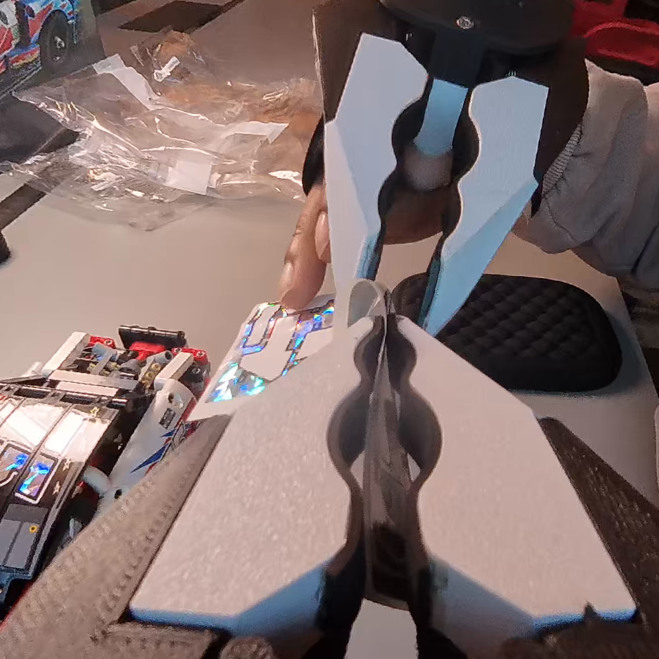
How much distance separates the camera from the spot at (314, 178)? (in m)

0.206 m

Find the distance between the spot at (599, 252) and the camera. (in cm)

37.2 cm

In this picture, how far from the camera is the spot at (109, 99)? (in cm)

60.8 cm

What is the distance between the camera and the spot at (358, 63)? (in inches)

7.0 in

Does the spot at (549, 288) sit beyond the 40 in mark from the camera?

No

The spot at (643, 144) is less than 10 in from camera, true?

No

